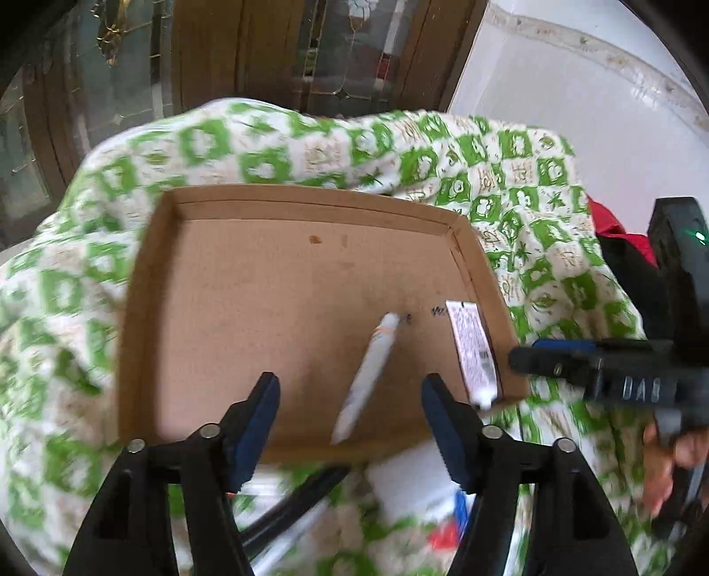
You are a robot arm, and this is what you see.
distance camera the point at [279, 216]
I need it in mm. Estimated at 243 mm.
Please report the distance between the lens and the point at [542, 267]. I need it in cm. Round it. The camera is 23 cm from the point at [542, 267].
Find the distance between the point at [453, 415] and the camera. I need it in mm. 82 mm from the camera.
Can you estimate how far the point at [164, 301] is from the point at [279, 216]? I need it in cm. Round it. ~13 cm
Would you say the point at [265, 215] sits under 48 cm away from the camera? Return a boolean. True
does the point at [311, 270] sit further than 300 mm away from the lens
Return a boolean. False
